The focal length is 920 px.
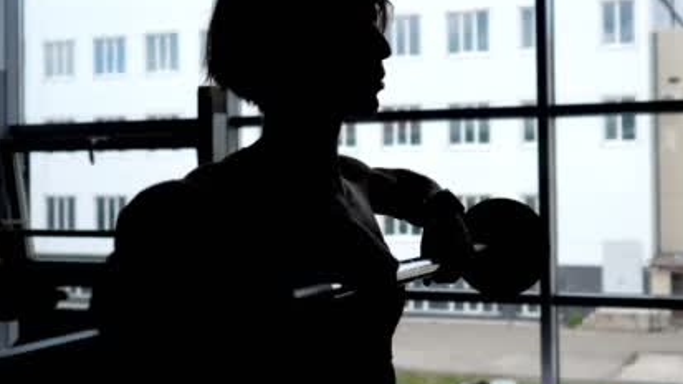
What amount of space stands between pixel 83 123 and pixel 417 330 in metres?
1.95

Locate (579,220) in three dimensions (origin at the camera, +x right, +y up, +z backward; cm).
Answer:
(101, -12, -386)

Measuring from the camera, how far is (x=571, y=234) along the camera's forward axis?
3.86m

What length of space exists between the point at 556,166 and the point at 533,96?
31 centimetres

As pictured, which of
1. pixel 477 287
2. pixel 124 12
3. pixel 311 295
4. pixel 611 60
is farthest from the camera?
pixel 124 12

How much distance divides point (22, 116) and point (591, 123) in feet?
9.91

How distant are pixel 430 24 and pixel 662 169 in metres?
1.21

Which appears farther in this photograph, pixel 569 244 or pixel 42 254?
pixel 42 254

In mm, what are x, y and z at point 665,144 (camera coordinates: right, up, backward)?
(1352, 196, -3761)

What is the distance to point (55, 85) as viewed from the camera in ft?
16.0

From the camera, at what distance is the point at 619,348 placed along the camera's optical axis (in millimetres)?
3781

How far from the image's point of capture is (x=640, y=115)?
3648mm

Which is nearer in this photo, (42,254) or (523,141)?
(523,141)

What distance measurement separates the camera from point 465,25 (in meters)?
4.08

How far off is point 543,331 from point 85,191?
2.42 meters

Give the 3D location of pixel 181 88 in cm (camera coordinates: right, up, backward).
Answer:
(-79, 51, -454)

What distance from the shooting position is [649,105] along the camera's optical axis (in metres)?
3.59

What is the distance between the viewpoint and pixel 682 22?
3.77 m

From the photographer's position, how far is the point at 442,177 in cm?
408

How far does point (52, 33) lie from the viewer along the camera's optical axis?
4919 millimetres

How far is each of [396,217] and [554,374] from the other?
301cm

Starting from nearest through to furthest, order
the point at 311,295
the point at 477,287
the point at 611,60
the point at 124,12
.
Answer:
1. the point at 311,295
2. the point at 477,287
3. the point at 611,60
4. the point at 124,12

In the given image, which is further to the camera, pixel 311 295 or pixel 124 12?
pixel 124 12
